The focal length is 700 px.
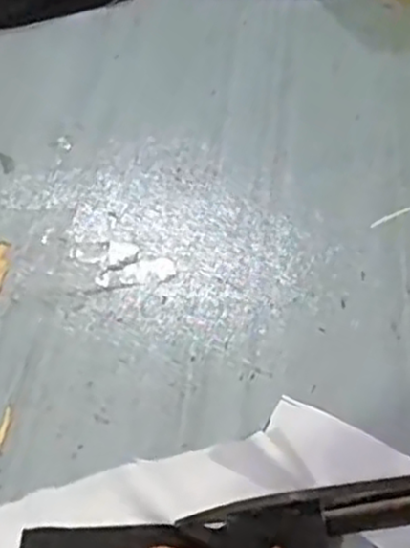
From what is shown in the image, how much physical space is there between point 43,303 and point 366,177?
0.230 m

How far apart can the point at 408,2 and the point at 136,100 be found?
24.6 cm

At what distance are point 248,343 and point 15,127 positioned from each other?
0.265 m

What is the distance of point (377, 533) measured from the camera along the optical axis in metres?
0.342

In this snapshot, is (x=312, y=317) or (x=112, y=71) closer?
(x=312, y=317)

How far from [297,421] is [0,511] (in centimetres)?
16.3

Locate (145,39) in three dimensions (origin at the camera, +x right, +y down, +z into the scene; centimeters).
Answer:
(-5.0, -19.8, 58.7)

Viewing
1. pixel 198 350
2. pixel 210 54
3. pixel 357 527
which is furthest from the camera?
pixel 210 54

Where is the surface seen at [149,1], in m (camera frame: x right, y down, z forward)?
(-0.049, -0.241, 0.613)

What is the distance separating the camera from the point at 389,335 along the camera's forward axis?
407mm

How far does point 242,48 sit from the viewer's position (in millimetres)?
570

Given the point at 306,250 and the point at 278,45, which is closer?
the point at 306,250

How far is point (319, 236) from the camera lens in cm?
45.3

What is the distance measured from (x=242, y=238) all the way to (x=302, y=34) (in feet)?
0.699

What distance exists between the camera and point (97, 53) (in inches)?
22.78

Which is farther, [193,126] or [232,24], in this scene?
[232,24]

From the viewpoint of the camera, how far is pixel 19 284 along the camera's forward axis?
1.524 ft

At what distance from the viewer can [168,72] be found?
561 millimetres

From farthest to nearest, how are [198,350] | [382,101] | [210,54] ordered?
[210,54], [382,101], [198,350]

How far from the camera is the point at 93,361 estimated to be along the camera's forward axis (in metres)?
0.423

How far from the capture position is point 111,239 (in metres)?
0.475

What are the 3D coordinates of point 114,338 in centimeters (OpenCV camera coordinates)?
(-5.4, 3.8, 43.0)

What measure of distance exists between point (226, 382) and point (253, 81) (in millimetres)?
259
